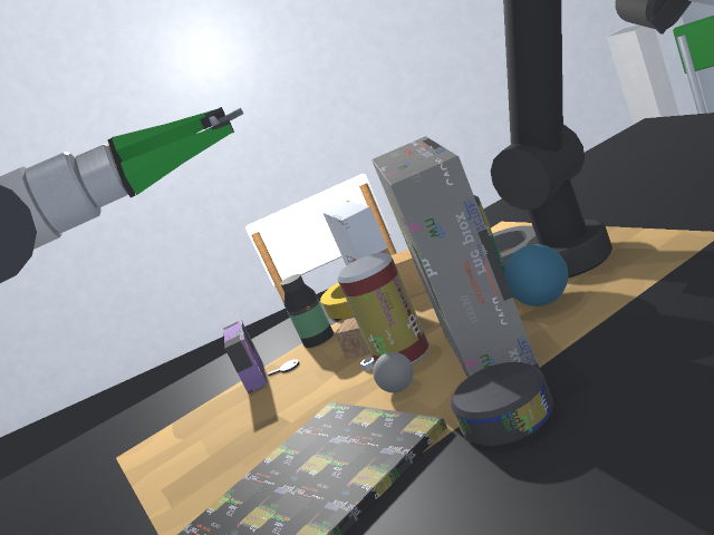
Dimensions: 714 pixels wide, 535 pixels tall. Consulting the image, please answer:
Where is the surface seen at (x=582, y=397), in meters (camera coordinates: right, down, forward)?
(0.196, 0.113, 0.656)

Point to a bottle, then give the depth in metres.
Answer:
[306, 312], 1.008 metres

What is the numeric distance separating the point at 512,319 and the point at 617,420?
0.14 meters

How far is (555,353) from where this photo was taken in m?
0.74

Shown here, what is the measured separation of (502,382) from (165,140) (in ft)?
1.43

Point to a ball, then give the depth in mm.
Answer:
(393, 372), 780 mm

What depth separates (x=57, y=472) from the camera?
3.237ft

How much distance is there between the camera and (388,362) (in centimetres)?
78.5

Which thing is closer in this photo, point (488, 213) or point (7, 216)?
point (7, 216)

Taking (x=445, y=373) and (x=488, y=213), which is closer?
(x=445, y=373)

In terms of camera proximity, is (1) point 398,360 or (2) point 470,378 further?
(1) point 398,360

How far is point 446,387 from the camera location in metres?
0.77

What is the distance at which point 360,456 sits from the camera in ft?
2.28

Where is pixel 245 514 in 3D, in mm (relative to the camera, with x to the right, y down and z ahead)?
(-100, 223, 683)

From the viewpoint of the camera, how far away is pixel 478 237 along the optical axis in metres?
0.68

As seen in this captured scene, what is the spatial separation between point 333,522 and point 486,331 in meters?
0.22

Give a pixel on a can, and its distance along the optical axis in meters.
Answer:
[502,404], 0.630 meters

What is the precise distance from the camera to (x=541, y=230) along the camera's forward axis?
0.90 m

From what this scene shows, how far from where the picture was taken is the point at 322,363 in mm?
957

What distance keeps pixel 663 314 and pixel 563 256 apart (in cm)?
17.2
